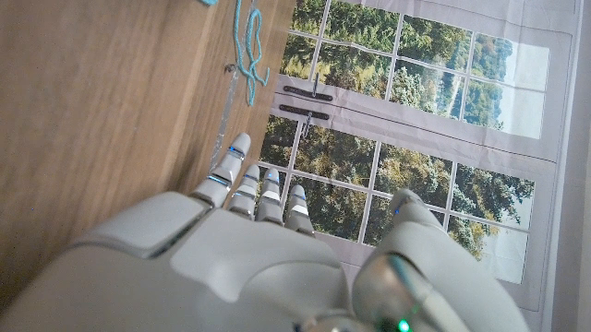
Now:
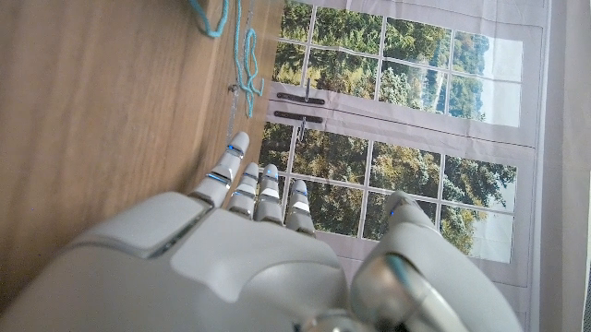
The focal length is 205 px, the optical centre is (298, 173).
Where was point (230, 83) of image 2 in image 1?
[227, 63]
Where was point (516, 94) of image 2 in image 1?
[539, 104]
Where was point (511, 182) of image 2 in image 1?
[527, 197]
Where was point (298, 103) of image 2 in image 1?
[305, 98]
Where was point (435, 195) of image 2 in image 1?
[443, 205]
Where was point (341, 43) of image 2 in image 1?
[354, 39]
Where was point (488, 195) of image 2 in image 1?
[502, 209]
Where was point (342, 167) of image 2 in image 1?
[346, 167]
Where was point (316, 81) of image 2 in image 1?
[325, 76]
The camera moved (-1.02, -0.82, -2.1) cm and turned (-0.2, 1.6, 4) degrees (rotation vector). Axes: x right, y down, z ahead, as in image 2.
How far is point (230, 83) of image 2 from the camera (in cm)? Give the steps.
Match in image 1: (227, 63)
Lens distortion: small, but non-square pixels can throw off triangulation
Depth by eye ≈ 24.0 cm
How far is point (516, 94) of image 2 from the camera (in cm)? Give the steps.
Match in image 1: (539, 104)
Lens distortion: small, but non-square pixels can throw off triangulation
Depth by eye ≈ 56.5 cm
